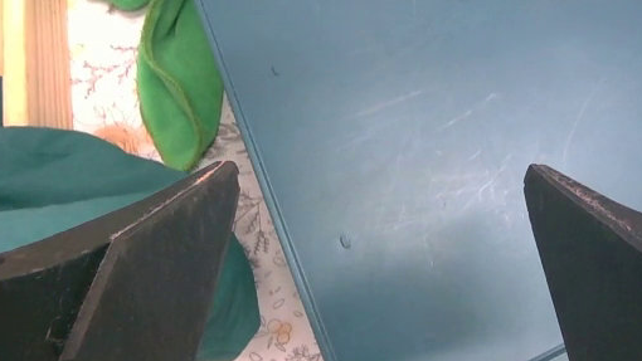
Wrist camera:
Is the big teal box at (471, 61) closer to the right or left edge of the photo?
A) right B) left
A
Reading the photo right to left like a line of Arabic text, do you come to the big teal box at (471, 61) before or after the photo's centre?
A) before B) after
A
Swinging the camera to the right, is the green cloth at (150, 10) lost from view earlier or later than the middle of the current shot?
A) later B) earlier
B
